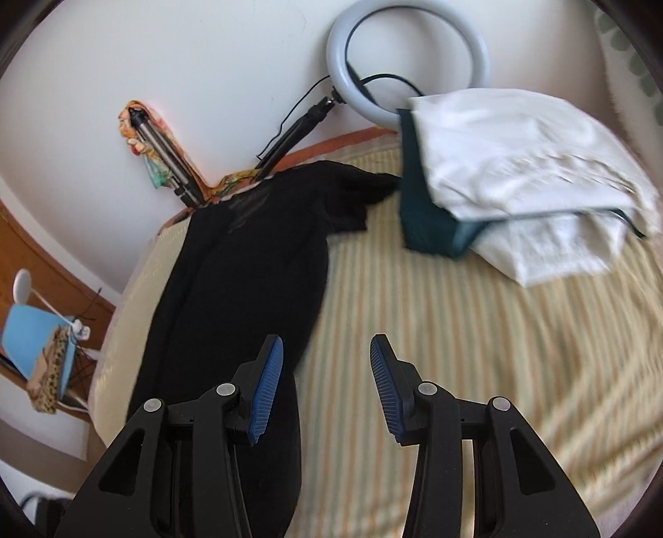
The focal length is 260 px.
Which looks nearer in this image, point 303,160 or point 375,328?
point 375,328

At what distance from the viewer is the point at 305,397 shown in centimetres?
18.1

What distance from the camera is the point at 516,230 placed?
0.147 meters

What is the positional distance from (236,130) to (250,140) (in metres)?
0.037

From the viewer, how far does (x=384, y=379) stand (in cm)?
8.6

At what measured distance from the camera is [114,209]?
2.128 feet

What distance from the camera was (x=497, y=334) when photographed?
14.3cm

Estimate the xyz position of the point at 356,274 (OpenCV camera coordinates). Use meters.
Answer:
(0.026, 0.000, 0.226)

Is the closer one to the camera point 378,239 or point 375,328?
point 375,328

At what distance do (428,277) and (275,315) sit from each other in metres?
0.138

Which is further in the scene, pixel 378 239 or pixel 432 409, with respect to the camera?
pixel 378 239

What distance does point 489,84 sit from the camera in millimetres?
232

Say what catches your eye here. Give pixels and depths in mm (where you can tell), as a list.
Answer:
- ring light (406, 62)
- blue chair (29, 335)
- tripod (163, 149): 428 mm

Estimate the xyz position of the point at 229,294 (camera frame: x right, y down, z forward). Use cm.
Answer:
(-11.3, 2.2, 27.9)

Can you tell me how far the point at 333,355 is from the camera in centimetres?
19.2

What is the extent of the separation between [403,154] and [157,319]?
1.309 ft

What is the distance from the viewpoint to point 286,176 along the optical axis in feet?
1.287

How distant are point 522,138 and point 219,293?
36.0 centimetres
